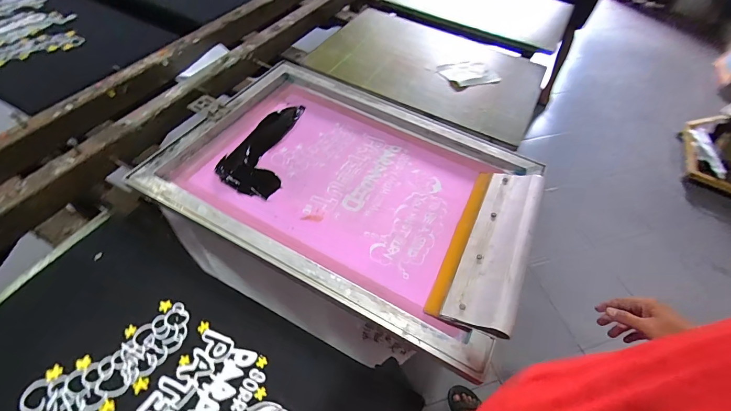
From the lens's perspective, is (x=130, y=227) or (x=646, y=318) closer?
(x=646, y=318)

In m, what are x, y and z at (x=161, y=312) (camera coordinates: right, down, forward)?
(-0.295, 0.155, 0.504)

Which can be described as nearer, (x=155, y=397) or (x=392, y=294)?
(x=155, y=397)

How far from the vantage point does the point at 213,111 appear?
2.416 feet

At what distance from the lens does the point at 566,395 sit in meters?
0.30

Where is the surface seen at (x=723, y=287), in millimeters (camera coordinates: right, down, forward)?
(1649, 378, 1603)

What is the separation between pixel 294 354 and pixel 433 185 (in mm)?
403

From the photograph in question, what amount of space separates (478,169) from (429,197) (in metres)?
0.14

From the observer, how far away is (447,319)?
509 mm

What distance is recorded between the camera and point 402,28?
112.8 centimetres

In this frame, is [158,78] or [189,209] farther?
[158,78]

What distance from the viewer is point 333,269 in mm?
569

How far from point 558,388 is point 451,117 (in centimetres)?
67.2

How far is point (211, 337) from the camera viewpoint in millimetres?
488

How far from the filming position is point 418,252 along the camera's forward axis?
599mm

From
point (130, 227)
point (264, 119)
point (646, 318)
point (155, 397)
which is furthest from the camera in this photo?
point (264, 119)

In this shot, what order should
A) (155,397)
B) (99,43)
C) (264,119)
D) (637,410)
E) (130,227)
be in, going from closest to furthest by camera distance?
(637,410), (155,397), (130,227), (264,119), (99,43)

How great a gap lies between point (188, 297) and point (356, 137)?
1.480 ft

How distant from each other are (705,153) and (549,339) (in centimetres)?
129.4

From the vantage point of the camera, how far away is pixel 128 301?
511mm

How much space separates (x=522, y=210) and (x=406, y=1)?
109.7cm

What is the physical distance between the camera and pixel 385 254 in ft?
1.94

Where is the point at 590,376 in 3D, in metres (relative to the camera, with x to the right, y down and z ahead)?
(0.197, 0.150, 0.304)
